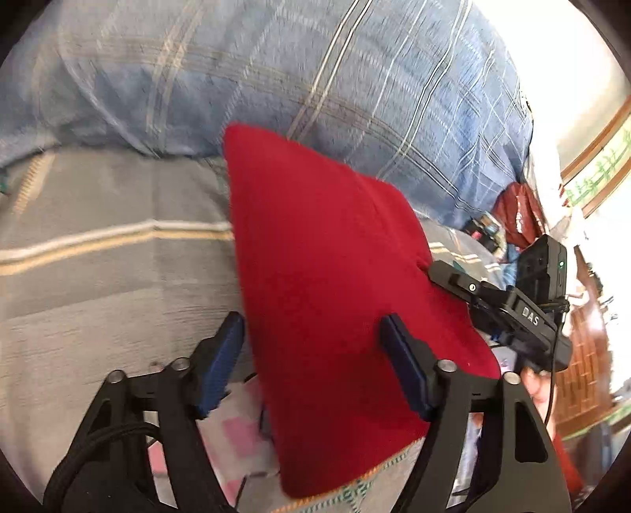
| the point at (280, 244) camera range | 5 inches. |
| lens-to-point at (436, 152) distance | 13 inches. |
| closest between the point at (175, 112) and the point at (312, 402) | The point at (312, 402). |
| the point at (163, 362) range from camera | 4 inches. |
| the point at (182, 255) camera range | 6 inches. |
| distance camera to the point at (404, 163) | 12 inches. |
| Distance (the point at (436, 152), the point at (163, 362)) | 16 inches. |
